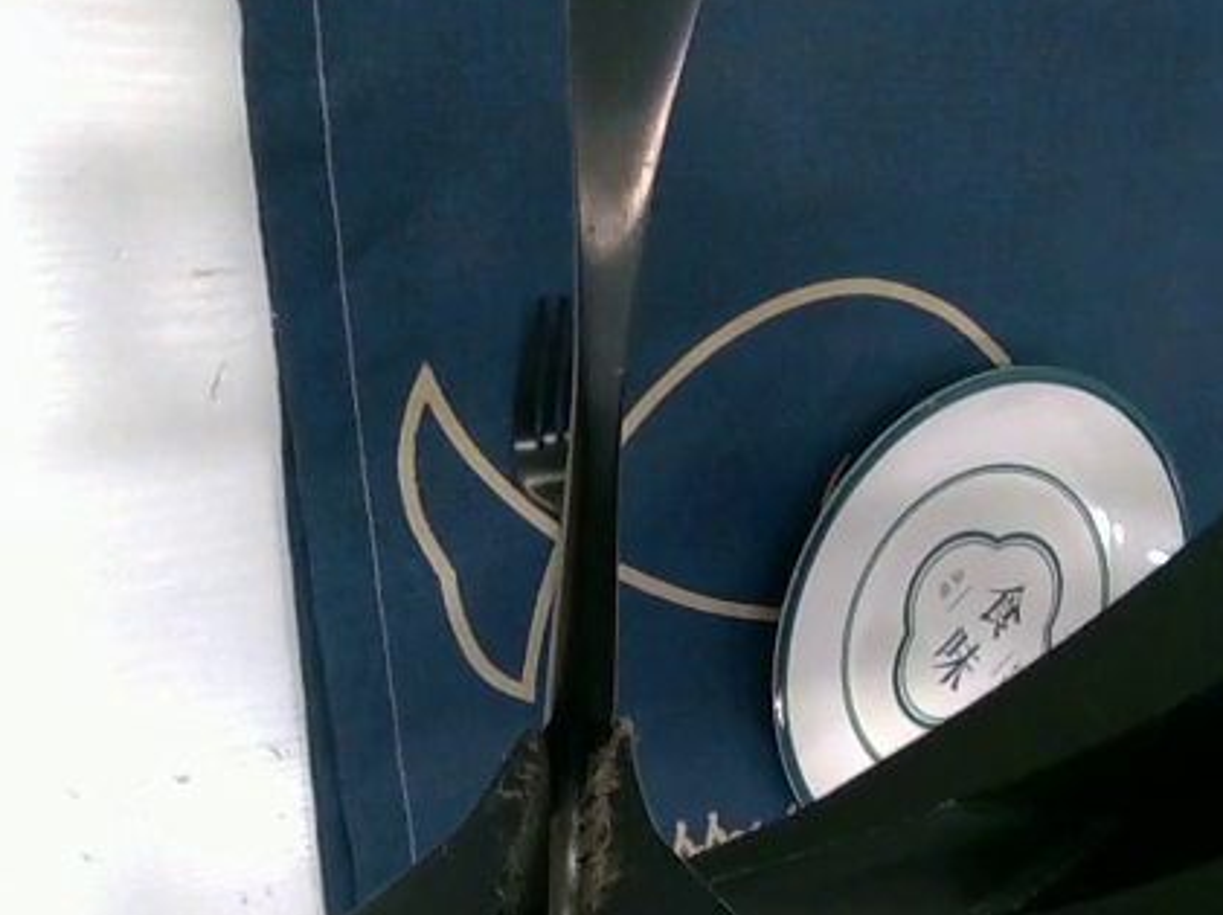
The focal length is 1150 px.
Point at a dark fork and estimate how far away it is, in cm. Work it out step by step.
Position in the image: (544, 387)
Endpoints: (539, 503), (547, 297)
Size in pixels = sqrt((547 - 539)**2 + (503 - 297)**2) = 206 px
Real size ~ 5.6 cm
Distance = focal length * real size / size in pixels = 1150 * 5.6 / 206 = 31.3 cm
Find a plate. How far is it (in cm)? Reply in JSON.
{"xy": [1015, 503], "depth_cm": 39.0}
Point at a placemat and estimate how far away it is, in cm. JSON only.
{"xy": [1151, 155], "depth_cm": 37.8}
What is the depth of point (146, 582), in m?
0.28
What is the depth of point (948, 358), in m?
0.36
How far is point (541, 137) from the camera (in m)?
0.29
